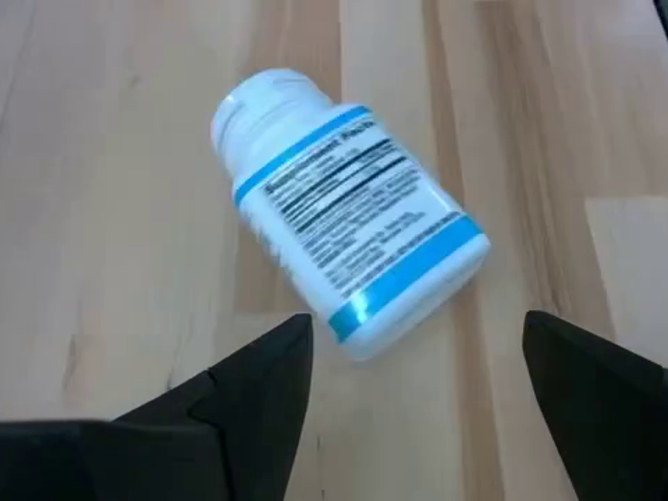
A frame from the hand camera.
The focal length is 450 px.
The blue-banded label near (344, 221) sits 4.4 inches from the camera.
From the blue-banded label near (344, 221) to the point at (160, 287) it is 3.0 inches.
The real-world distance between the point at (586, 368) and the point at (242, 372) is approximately 2.3 inches.
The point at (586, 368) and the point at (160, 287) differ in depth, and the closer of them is the point at (586, 368).
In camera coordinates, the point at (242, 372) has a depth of 3.0 inches.
